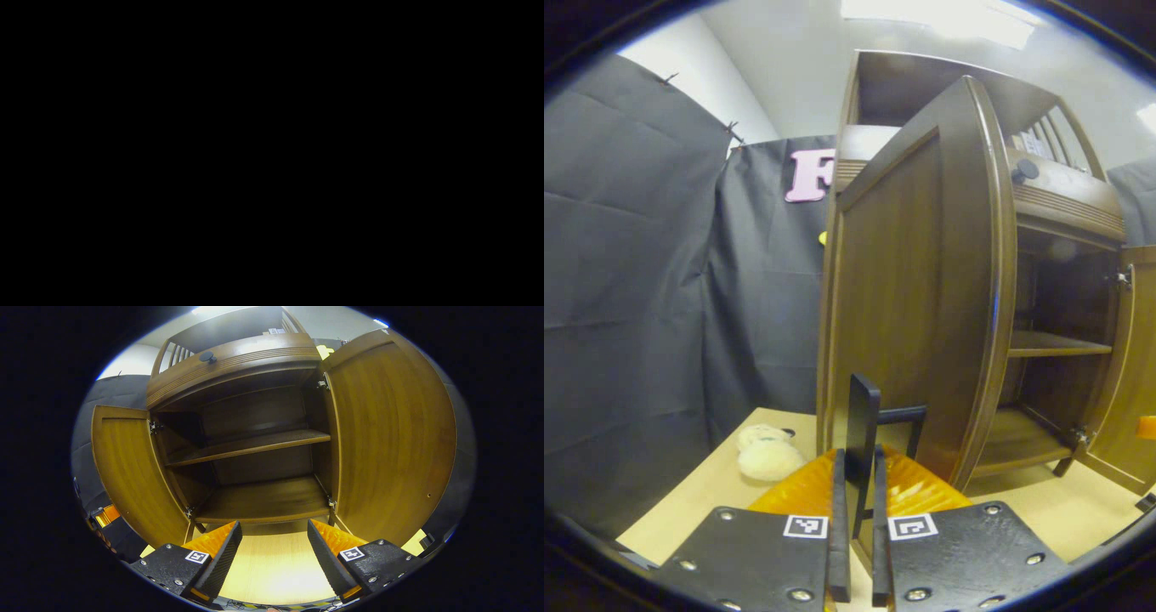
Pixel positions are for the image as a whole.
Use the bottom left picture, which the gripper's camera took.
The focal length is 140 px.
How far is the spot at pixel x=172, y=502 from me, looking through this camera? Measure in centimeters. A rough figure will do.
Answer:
Depth: 35cm.
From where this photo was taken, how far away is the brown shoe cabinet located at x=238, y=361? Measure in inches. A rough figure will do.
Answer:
The brown shoe cabinet located at x=238, y=361 sits about 10in away.
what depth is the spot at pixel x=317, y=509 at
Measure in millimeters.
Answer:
Roughly 419mm from the viewpoint.
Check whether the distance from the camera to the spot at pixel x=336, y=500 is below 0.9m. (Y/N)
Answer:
Y
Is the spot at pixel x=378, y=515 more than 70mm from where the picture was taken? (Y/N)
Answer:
Y
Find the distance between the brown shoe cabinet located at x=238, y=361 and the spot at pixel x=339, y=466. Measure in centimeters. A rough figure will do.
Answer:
Around 40cm.
